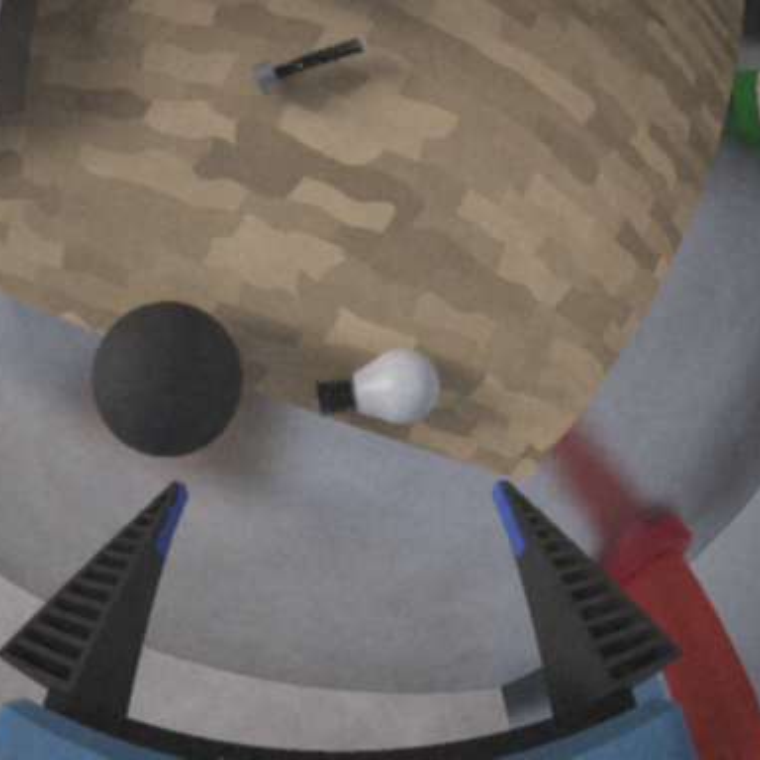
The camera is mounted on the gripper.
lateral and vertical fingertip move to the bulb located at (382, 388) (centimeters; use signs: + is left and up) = [-1, 4]
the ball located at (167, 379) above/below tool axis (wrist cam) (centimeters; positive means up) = 5
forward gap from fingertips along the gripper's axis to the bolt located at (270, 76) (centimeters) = 1
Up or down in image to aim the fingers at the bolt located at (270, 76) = up
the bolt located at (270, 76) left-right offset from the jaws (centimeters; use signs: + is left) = 2
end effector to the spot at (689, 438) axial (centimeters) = 3
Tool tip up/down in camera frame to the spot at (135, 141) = up
